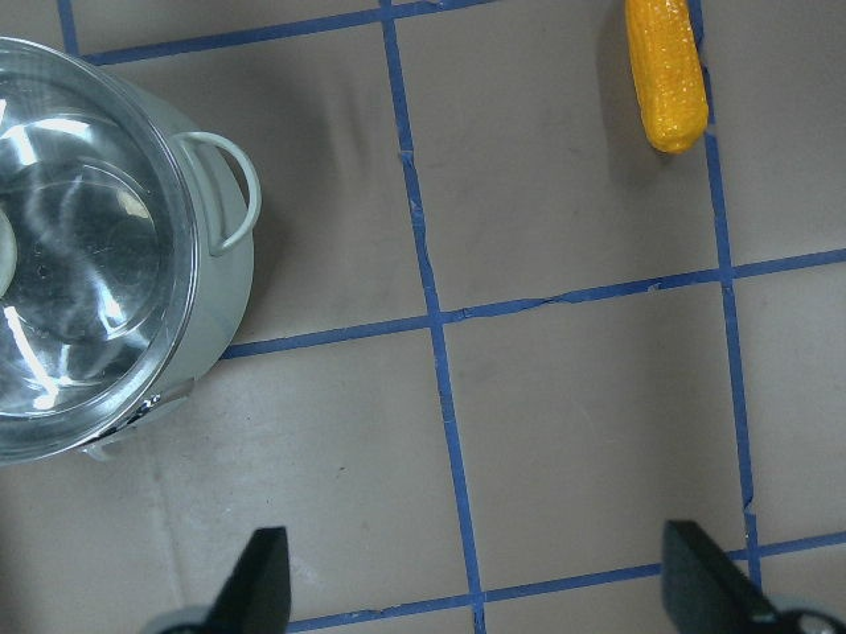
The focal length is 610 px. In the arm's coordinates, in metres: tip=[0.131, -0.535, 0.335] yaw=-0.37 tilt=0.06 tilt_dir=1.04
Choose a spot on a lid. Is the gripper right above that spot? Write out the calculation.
Lid: pixel (98, 230)
Where the gripper would land: (438, 374)
Gap right in the picture ~ -0.244 m
Gap up in the picture ~ 0.114 m
Picture right, in the arm's axes = (cos(yaw), sin(yaw)) = (cos(-0.37), sin(-0.37)) = (0.932, -0.362)
Picture up, in the arm's axes = (-sin(yaw), cos(yaw)) = (0.362, 0.932)
Move = gap right * picture right + gap up * picture up = -0.244 * (0.932, -0.362) + 0.114 * (0.362, 0.932) = (-0.186, 0.195) m
Goal = tip + move = (0.131, -0.535) + (-0.186, 0.195) = (-0.055, -0.340) m
Length of the move = sqrt((-0.186)**2 + 0.195**2) = 0.269 m
Lined up (within 0.02 m)? 0.269 >= 0.02, so no
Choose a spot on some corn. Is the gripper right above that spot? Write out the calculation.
Corn: pixel (662, 46)
Where the gripper would land: (438, 374)
Gap right in the picture ~ 0.163 m
Gap up in the picture ~ 0.239 m
Picture right, in the arm's axes = (cos(yaw), sin(yaw)) = (cos(-0.37), sin(-0.37)) = (0.932, -0.362)
Picture up, in the arm's axes = (-sin(yaw), cos(yaw)) = (0.362, 0.932)
Move = gap right * picture right + gap up * picture up = 0.163 * (0.932, -0.362) + 0.239 * (0.362, 0.932) = (0.238, 0.164) m
Goal = tip + move = (0.131, -0.535) + (0.238, 0.164) = (0.369, -0.371) m
Length of the move = sqrt(0.238**2 + 0.164**2) = 0.289 m
Lined up (within 0.02 m)? 0.289 >= 0.02, so no
